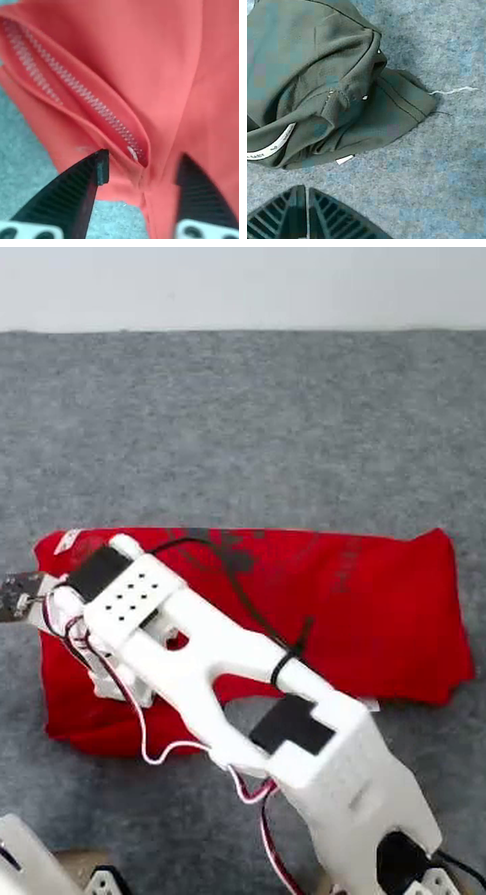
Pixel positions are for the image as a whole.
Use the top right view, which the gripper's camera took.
measured depth of the crumpled olive shirt at [300, 68] ... 0.201 metres.
the surface at [280, 111] z-depth ... 0.216 metres.
the surface at [466, 174] observed depth ... 0.234 metres.
